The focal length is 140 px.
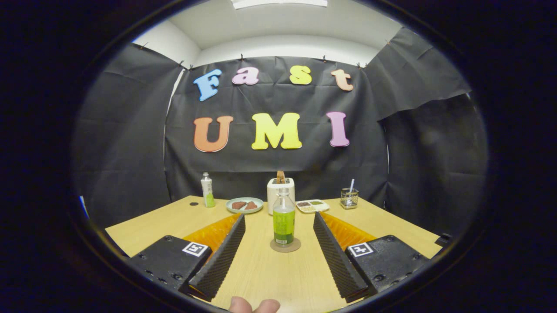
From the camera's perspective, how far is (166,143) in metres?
0.748

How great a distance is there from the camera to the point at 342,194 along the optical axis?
0.647 m

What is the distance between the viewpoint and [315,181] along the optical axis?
0.928 metres

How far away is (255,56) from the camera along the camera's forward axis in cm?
90.6

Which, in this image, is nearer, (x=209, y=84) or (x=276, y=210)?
(x=276, y=210)

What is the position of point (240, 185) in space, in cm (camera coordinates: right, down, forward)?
(-27.3, 19.9, 88.0)

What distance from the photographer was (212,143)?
878 millimetres

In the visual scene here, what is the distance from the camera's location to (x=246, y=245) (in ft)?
1.039

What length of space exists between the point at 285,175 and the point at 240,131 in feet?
1.522

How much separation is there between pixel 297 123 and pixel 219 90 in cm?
68.5

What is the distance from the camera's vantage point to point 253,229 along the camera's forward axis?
16.49 inches

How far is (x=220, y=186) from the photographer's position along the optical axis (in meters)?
0.862

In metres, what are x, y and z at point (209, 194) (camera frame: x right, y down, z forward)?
(-0.368, 0.205, 0.614)

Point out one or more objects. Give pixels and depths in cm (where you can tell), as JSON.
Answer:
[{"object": "toaster", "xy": [275, 191]}, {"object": "round coaster", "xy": [285, 247], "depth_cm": 31.0}, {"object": "worktop", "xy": [152, 224]}]

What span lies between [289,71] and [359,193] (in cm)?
125.4

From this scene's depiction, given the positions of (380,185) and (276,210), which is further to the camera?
(380,185)

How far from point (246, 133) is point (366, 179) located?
38.21 inches
